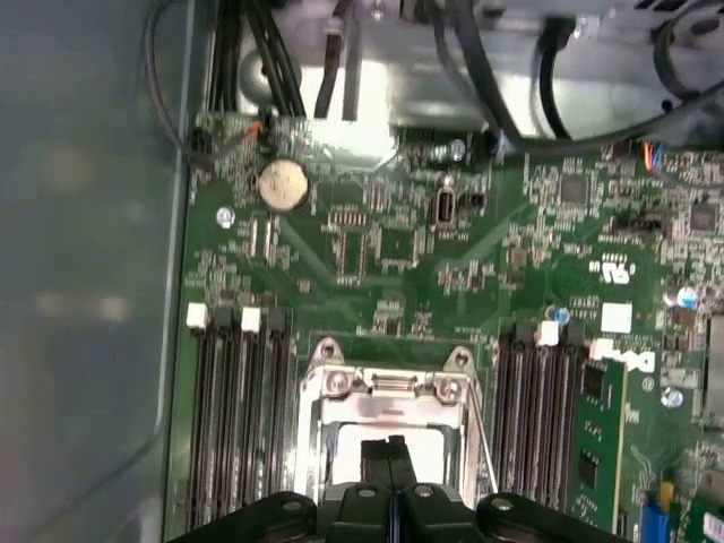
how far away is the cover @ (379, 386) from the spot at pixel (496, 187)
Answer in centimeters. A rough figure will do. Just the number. 10
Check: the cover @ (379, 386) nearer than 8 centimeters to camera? No.
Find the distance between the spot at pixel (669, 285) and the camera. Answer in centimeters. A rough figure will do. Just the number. 19
